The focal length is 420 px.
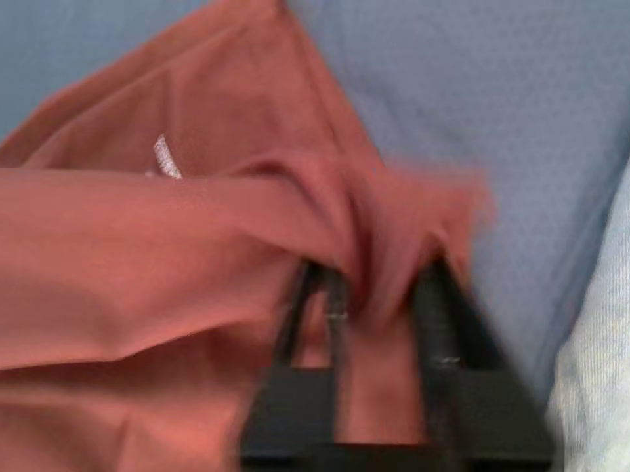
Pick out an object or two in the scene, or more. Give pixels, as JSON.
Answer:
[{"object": "cloth", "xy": [374, 217]}]

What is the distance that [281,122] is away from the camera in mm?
224

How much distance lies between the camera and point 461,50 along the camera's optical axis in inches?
8.54

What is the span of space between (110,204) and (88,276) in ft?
0.10

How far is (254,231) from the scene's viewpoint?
157 millimetres

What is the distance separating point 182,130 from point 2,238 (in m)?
0.10

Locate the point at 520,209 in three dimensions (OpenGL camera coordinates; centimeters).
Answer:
(10.3, 1.3, -20.6)

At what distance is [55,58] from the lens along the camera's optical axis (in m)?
0.28

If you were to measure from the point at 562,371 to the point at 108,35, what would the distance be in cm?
32.6

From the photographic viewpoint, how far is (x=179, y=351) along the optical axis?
7.63 inches

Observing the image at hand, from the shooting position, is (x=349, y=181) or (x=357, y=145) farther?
(x=357, y=145)

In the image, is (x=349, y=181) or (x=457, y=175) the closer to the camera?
(x=349, y=181)

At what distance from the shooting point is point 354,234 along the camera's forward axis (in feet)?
0.48

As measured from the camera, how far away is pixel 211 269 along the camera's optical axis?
17.0 cm

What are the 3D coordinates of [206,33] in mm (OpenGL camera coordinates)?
(-61, 114, -240)

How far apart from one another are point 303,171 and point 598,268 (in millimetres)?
148

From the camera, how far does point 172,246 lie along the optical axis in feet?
0.55
